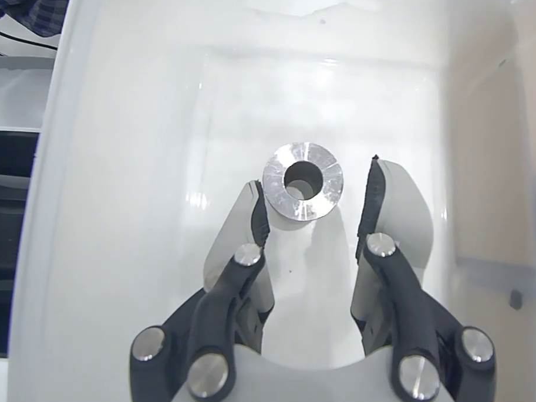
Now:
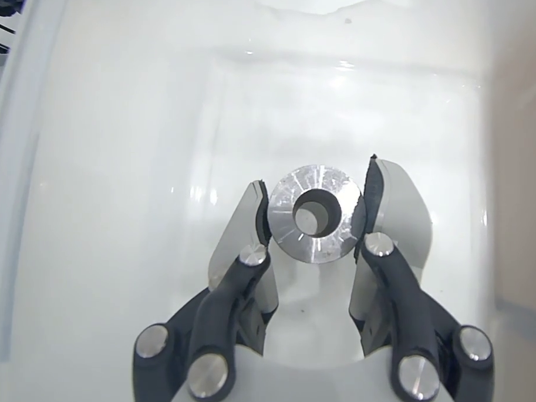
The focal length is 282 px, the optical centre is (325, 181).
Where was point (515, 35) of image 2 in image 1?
[464, 32]
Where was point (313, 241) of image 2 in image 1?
[298, 201]
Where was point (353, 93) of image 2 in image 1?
[329, 84]
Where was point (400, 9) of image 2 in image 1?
[366, 11]
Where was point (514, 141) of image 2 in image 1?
[467, 122]
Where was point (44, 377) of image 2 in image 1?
[78, 308]
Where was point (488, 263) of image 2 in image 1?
[449, 228]
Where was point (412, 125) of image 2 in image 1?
[381, 111]
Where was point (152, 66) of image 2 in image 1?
[155, 60]
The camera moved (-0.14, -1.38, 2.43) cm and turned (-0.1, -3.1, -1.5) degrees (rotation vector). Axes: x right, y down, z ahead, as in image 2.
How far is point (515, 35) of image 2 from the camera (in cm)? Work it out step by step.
Match in image 1: (464, 32)
Lens distortion: too large to triangulate
Depth ≈ 13.8 cm
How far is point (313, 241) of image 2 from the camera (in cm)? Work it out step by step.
Match in image 1: (298, 201)
Lens distortion: small
With the camera's turn undone = (298, 201) rotated by (0.1, 3.1, 1.5) degrees = (313, 200)
Shift in y = 200 - 241 = -41 px
Pixels from centre = 200 - 181 = 19 px
Depth = (focal length · move down - pixels from centre · move ahead) / shift = (282 · (-1.38) - 19 · 2.43) / (-41) = (-389.16 - 46.17) / (-41) = -435.33 / (-41) = 10.6 cm
